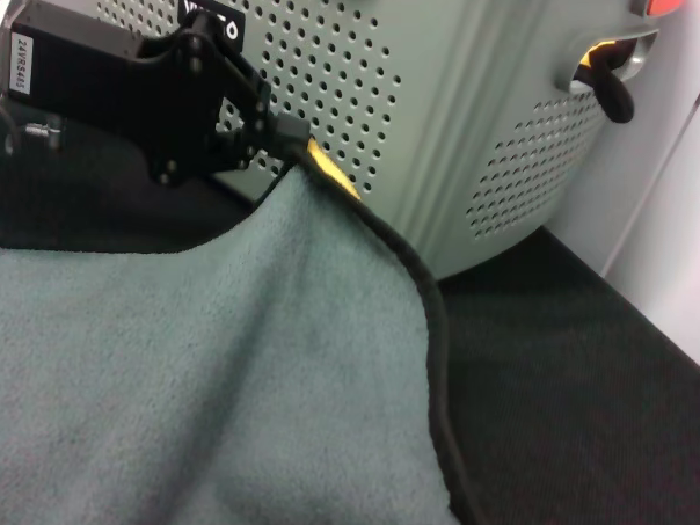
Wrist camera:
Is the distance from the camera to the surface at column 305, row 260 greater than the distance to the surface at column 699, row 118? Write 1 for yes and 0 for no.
0
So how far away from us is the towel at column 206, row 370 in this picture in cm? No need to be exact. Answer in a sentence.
I'd estimate 29 cm.
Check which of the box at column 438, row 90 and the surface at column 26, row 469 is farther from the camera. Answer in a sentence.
That would be the box at column 438, row 90.
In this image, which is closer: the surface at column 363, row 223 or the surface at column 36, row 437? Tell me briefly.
The surface at column 36, row 437, it seems.
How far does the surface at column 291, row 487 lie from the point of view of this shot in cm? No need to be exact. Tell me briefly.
26 cm or so.
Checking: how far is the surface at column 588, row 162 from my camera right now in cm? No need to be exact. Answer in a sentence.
It's 54 cm away.
